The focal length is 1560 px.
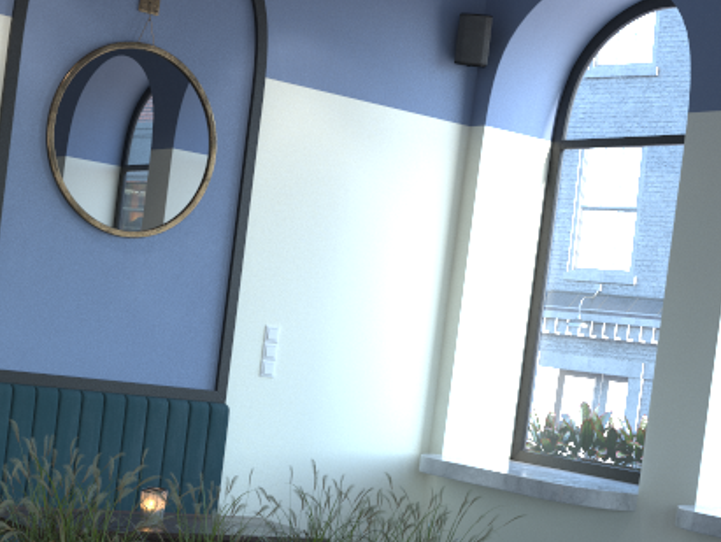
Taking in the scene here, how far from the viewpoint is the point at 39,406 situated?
6.55 m

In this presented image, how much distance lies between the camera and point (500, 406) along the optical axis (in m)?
8.17

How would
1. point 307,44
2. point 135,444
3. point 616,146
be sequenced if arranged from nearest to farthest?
point 135,444 < point 307,44 < point 616,146

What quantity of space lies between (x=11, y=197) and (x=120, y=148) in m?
0.57

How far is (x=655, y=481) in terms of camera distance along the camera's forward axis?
6.85 metres

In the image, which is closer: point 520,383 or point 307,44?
point 307,44

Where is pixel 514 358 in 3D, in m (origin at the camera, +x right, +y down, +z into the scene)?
(0.80, 0.46, 8.22)

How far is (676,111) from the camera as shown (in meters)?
7.72

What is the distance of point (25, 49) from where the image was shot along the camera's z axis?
6.55 meters

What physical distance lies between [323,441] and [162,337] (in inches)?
42.2

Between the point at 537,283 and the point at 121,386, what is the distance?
2.46 metres

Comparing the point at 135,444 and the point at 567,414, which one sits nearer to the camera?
the point at 135,444

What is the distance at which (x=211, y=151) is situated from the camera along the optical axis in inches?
280

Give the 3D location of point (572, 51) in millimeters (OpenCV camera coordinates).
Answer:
(1079, -1117, 8206)

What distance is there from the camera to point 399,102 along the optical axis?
7809mm

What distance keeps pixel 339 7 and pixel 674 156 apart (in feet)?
5.78

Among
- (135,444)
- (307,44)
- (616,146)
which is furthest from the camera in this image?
(616,146)

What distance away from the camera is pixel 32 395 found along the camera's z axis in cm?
653

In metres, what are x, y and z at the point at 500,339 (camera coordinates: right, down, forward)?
(0.72, 0.36, 8.16)

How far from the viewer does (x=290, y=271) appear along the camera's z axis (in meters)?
7.44

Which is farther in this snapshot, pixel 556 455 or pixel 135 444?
pixel 556 455

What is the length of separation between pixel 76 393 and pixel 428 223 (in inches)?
85.7

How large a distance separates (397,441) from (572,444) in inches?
34.8
